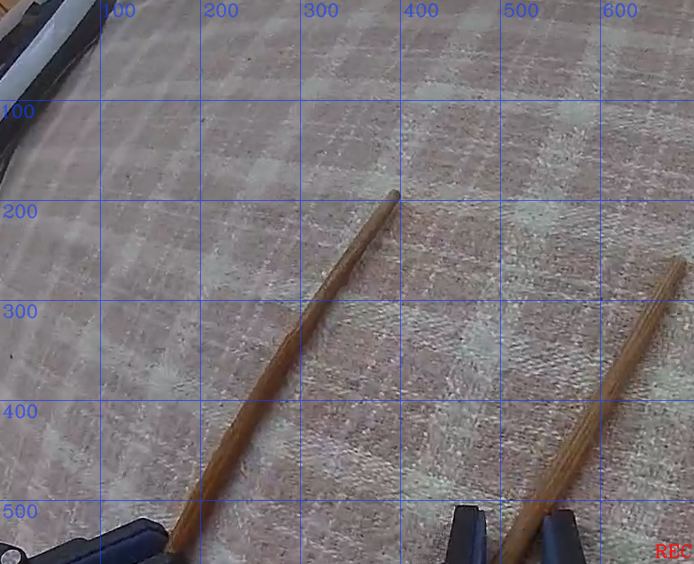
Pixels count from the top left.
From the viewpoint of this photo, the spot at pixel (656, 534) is 10 centimetres away.
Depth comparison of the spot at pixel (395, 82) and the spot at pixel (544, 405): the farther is the spot at pixel (395, 82).
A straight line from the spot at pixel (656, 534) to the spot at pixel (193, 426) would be 13 centimetres long.
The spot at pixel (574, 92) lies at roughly 16 centimetres from the camera.
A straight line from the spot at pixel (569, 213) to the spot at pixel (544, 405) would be 5 centimetres long.
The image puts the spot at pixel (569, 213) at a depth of 15 centimetres.
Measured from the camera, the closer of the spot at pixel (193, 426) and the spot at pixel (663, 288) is the spot at pixel (663, 288).
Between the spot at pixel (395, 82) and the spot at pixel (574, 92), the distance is 6 centimetres.
